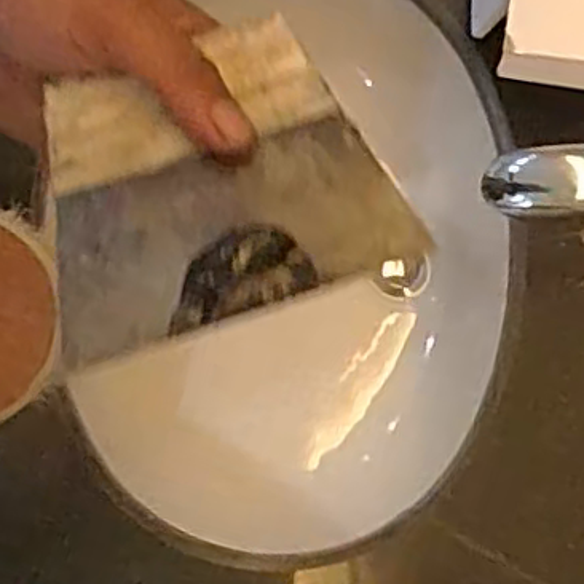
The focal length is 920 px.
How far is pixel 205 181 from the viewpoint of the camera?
0.28m

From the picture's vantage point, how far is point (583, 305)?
0.68 m

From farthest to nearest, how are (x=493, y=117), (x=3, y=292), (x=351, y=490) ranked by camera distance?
(x=351, y=490), (x=493, y=117), (x=3, y=292)

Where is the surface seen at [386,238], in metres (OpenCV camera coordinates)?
(0.028, -0.016, 0.272)

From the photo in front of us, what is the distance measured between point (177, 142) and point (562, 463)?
19.47 inches

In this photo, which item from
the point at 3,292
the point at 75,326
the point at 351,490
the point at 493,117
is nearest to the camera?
the point at 75,326

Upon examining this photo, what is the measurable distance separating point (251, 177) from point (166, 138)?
1.25 inches

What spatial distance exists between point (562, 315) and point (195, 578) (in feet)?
1.08

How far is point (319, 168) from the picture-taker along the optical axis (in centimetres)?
28.1

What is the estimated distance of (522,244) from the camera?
0.69m

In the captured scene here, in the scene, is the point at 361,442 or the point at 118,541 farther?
the point at 361,442

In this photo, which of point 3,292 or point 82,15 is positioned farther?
point 3,292

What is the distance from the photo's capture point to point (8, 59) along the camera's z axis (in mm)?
296

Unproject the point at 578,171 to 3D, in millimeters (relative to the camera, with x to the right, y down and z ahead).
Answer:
(149, -63, 480)

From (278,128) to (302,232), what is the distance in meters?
0.04

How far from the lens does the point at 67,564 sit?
2.188ft

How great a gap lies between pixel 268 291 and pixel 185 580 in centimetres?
46.8

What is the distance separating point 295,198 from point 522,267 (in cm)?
44.8

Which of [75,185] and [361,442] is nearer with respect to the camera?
[75,185]

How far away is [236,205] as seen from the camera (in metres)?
0.28

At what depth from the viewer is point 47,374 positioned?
1.865 ft

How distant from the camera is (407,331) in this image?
0.82 metres

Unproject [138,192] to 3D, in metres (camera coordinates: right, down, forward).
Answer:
(-0.048, -0.031, 0.282)
